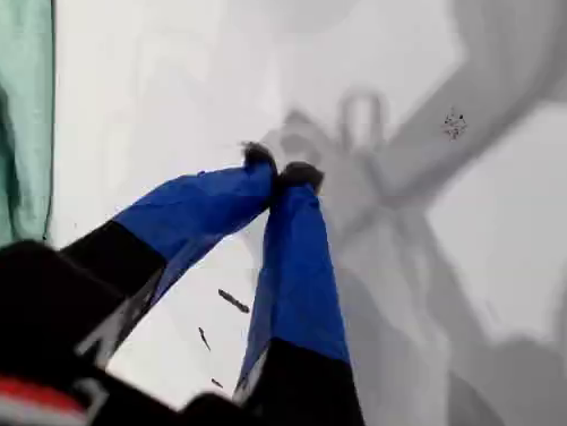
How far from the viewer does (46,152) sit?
0.873 feet

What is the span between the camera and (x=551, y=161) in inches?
4.78

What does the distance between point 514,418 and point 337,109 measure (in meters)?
0.093

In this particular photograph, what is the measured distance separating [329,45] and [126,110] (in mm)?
103

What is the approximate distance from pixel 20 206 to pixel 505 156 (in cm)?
25.4

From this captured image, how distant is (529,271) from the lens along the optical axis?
0.131 meters

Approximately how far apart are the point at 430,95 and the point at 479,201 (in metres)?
0.028

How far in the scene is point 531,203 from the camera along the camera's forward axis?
0.414ft

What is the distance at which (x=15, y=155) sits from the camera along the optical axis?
282 millimetres

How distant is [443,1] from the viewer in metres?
0.127

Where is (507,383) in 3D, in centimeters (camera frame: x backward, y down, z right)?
(-14.1, 4.3, 5.7)

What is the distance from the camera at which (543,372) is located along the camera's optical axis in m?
0.135

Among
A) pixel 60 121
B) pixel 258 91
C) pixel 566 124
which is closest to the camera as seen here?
pixel 566 124

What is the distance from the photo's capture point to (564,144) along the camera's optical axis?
119mm

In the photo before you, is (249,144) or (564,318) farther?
(249,144)

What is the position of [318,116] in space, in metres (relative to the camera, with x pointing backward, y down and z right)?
(-0.157, -0.027, 0.010)

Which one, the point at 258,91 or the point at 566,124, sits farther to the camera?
the point at 258,91

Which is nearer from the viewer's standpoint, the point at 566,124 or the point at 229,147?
the point at 566,124

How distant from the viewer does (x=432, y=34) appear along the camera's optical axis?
0.131 m

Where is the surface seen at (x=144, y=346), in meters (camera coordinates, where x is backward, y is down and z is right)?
(-0.250, 0.061, -0.063)

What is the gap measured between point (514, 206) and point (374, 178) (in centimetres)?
3.7

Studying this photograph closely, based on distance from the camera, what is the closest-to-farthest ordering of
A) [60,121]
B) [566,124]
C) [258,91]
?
[566,124], [258,91], [60,121]
